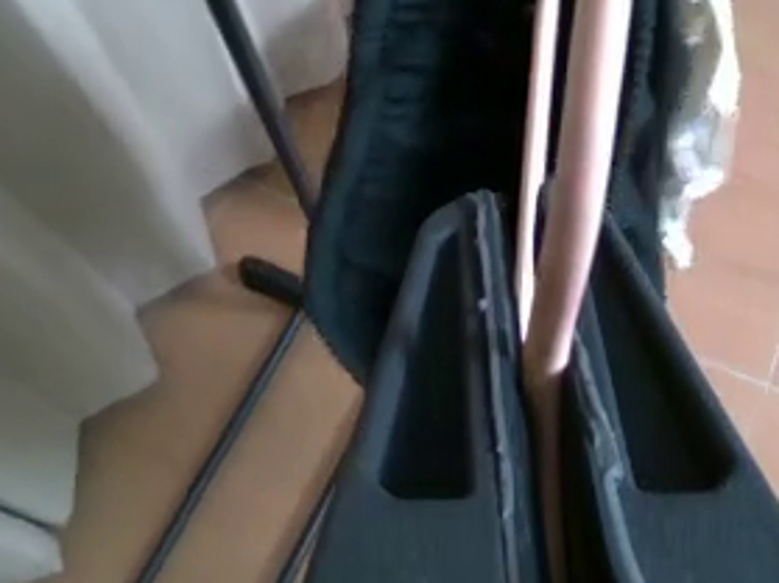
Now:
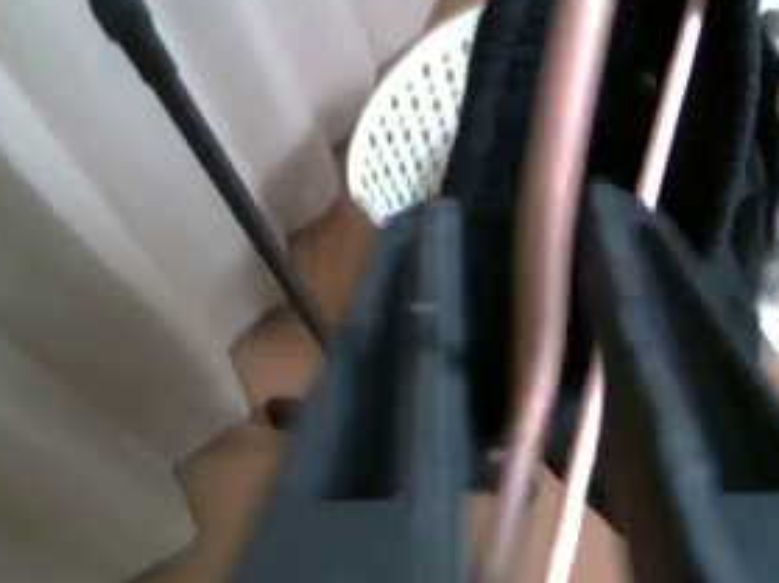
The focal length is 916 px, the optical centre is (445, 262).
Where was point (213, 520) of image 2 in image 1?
[177, 366]
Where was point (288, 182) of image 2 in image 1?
[295, 42]
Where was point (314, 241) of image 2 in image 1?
[305, 105]
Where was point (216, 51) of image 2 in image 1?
out of view
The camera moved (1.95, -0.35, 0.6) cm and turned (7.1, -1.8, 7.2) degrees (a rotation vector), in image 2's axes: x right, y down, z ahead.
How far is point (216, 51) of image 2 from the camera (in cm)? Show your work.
Match in image 1: out of view, so can't triangulate
Estimated depth ≈ 115.4 cm
